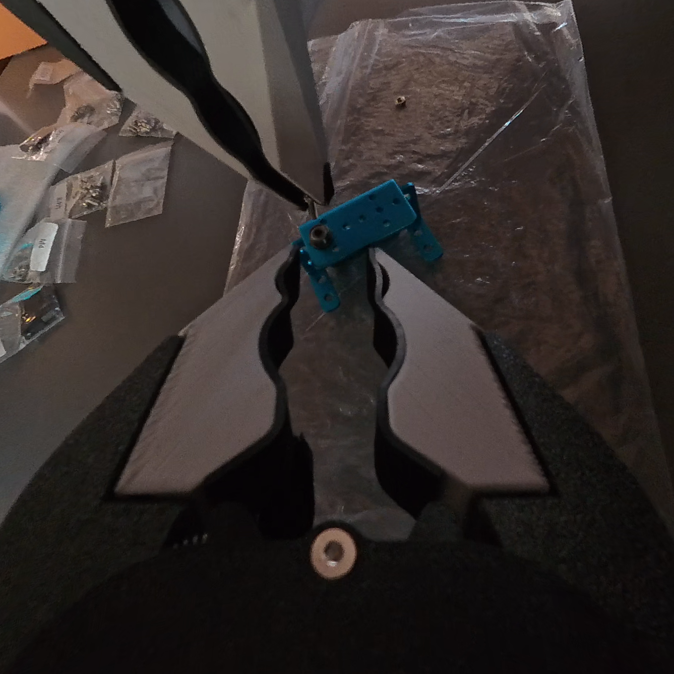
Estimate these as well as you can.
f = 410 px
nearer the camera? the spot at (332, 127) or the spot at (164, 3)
It's the spot at (164, 3).
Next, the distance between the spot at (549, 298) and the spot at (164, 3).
About 16.3 centimetres apart.
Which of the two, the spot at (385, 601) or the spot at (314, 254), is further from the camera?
It would be the spot at (314, 254).
